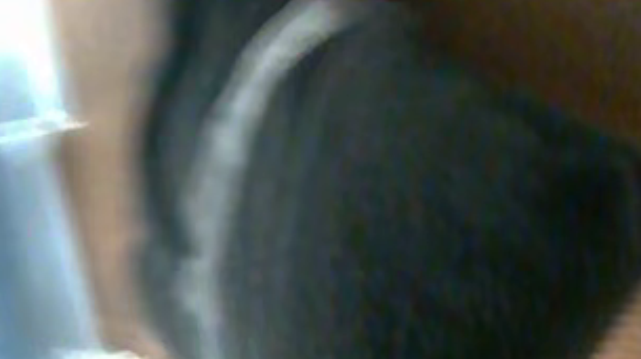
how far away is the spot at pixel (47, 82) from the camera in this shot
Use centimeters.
Around 31.0 cm

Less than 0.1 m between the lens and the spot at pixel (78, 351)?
No

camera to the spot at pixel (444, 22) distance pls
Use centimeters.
Around 15.0 cm

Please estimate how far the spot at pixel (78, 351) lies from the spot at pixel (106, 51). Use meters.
Around 0.154 m

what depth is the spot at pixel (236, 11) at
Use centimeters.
Around 18.1 cm

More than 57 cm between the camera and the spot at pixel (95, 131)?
No

